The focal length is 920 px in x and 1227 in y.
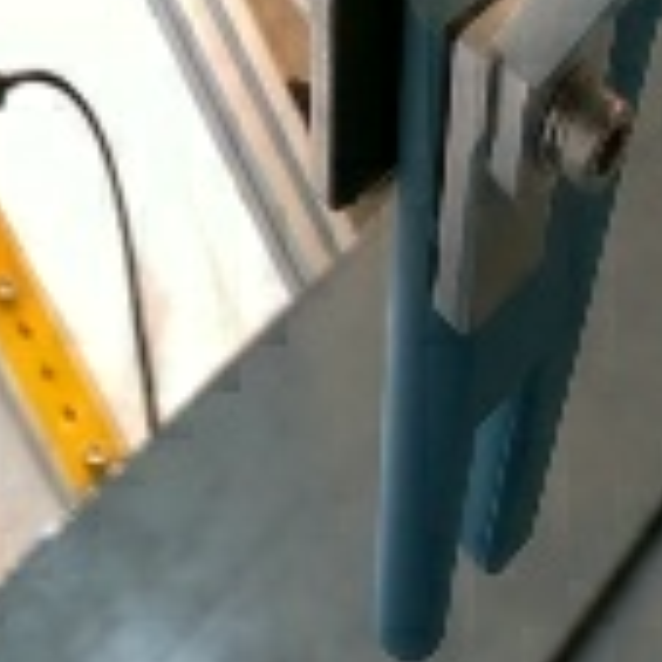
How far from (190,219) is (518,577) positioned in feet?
0.917

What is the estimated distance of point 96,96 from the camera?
0.560 m

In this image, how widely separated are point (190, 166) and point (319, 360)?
6.21 inches

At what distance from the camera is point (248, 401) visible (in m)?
0.465

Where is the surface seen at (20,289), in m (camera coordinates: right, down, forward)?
(-0.164, -0.016, 0.494)

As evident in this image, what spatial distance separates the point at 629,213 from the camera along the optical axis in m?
0.519

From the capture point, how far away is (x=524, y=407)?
0.196 meters

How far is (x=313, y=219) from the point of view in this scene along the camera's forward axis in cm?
57.7

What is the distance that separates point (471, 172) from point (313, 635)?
11.54 inches

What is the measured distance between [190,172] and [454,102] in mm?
472

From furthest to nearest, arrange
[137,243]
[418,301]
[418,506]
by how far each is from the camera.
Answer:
[137,243] → [418,506] → [418,301]

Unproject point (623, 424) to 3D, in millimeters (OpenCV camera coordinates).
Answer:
(142, 34, 438)

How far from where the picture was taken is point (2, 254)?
19.41 inches

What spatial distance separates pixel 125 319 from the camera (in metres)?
0.557

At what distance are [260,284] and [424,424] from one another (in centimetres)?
42.6

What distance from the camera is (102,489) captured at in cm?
44.4

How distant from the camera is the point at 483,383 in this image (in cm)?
16.7

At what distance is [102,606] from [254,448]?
0.298ft

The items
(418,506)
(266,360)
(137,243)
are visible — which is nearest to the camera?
(418,506)

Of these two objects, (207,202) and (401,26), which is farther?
(207,202)

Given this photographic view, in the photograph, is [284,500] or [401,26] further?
[284,500]

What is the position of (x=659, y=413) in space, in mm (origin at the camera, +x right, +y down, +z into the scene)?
(160, 30, 442)

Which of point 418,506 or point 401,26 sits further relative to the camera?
point 418,506
